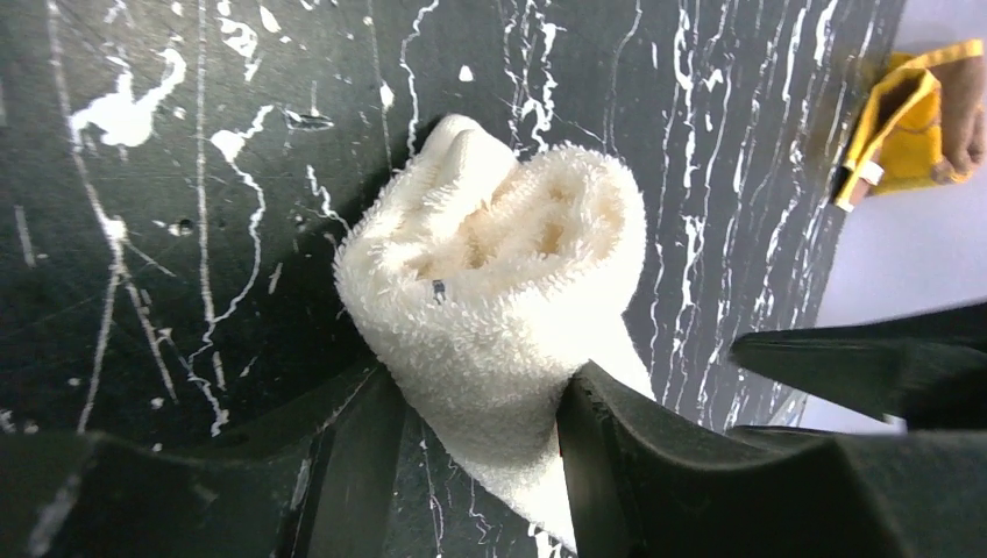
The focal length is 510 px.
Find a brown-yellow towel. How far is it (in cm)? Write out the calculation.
Position in the image: (916, 145)
Edges: (896, 52), (919, 188)
Size in the image = √((919 − 896)² + (188 − 52)²) = 138 px
Physical size ≈ 13.7 cm
Depth = focal length × physical size / size in the image = 510 × 13.7 / 138 = 50.6 cm
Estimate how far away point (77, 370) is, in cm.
9.5
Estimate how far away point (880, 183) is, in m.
0.537
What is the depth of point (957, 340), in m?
0.159
